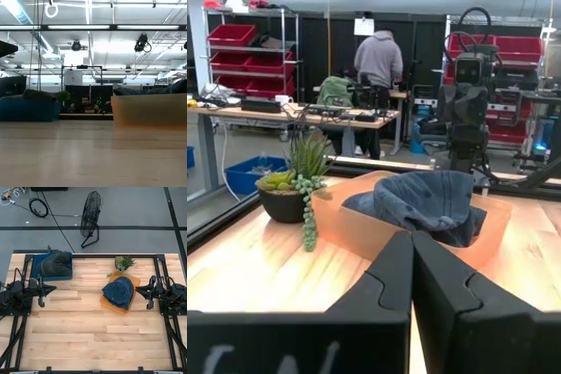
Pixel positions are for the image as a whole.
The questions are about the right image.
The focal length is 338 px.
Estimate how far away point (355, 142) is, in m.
2.954
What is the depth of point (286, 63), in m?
4.673
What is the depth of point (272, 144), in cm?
406.8
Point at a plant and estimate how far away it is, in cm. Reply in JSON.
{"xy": [298, 184], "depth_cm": 51.8}
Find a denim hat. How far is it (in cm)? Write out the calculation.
Position in the image: (425, 203)
Endpoints: (379, 180), (485, 218)
Apparent size = sqrt((485 - 379)^2 + (218 - 180)^2) = 113 px
True size: about 16.7 cm
Depth = focal length * true size / apparent size = 338 * 16.7 / 113 = 50.0 cm
